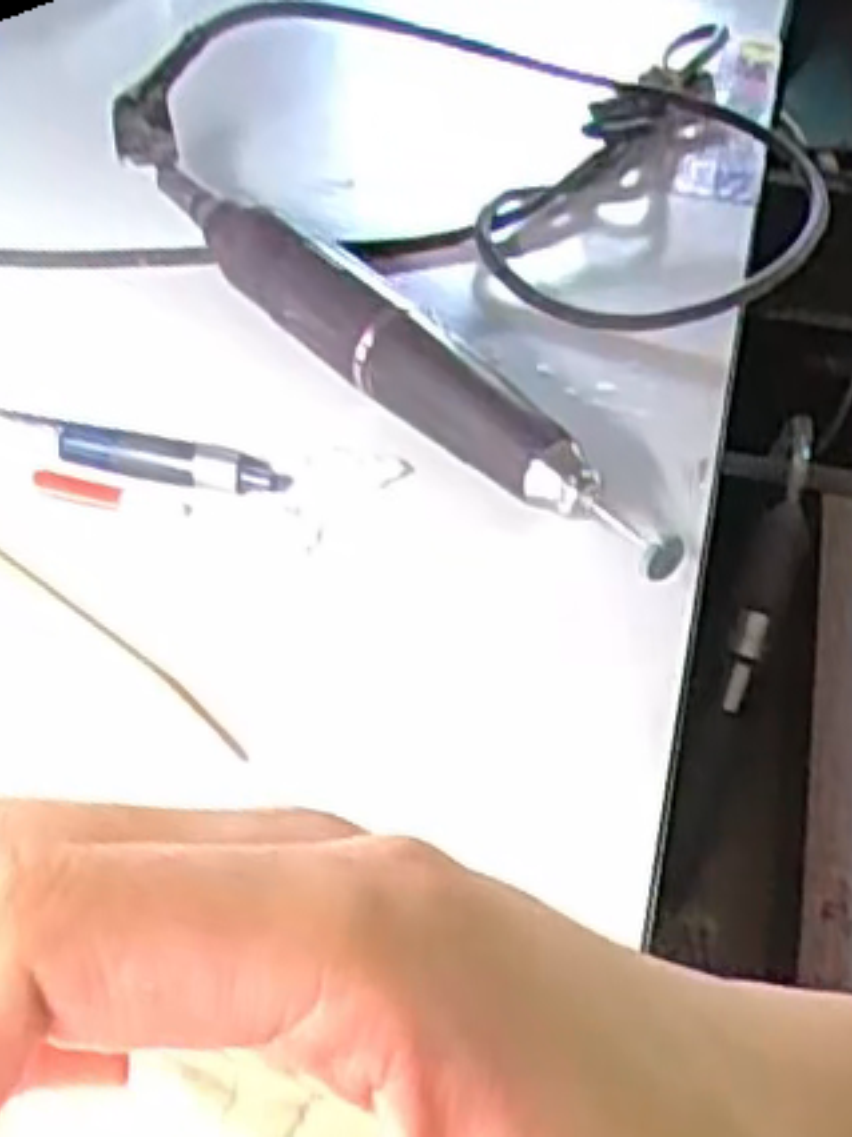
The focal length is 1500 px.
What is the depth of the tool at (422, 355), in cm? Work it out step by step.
Edges: (112, 128), (668, 578)
Actual span across the line of sight ≈ 19.6 cm
Apparent span = √((668 - 112)² + (578 - 128)²) = 715 px
Distance from the camera = focal length × actual span / apparent span = 1500 × 19.6 / 715 = 41.1 cm
